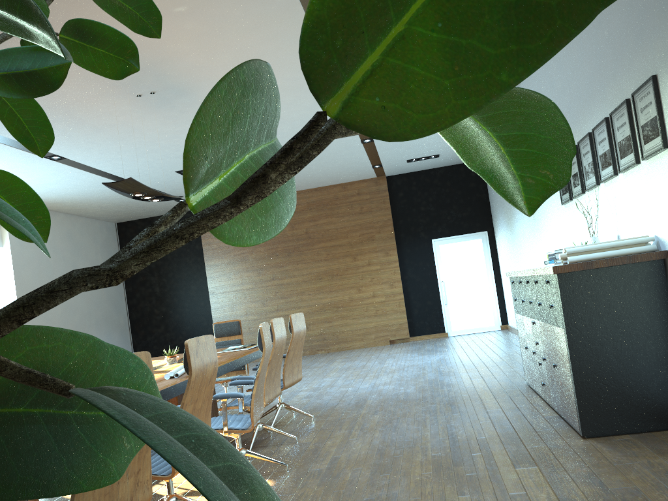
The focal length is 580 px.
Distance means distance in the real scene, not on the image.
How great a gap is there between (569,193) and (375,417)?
310cm

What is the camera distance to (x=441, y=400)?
6073mm

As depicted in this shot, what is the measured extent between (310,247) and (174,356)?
7.31 m

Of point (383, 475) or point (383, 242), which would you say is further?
point (383, 242)

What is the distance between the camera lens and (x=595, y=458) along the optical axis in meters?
3.63

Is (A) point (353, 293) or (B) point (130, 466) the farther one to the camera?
(A) point (353, 293)

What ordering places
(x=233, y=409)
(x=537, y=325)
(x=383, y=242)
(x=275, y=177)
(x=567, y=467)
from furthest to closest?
(x=383, y=242), (x=233, y=409), (x=537, y=325), (x=567, y=467), (x=275, y=177)

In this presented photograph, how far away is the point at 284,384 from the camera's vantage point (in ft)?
18.9

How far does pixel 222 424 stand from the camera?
14.0ft

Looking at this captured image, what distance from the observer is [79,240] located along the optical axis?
12.3m

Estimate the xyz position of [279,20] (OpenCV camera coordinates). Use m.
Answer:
(-0.48, -2.26, 5.09)

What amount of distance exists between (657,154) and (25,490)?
436cm

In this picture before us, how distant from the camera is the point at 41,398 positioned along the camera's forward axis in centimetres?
40

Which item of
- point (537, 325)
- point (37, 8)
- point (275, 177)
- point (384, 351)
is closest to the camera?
point (275, 177)

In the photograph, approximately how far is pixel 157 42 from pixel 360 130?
5.48m

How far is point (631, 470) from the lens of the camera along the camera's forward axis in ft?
11.0

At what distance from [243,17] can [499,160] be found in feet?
16.2

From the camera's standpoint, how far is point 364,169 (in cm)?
1186

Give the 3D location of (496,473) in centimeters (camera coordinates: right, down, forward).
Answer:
(102, 123, 363)

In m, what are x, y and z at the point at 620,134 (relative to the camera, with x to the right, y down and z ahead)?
(2.20, -1.10, 4.43)

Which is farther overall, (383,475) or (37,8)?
(383,475)

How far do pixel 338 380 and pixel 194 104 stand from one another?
431cm

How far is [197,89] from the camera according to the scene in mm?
6365
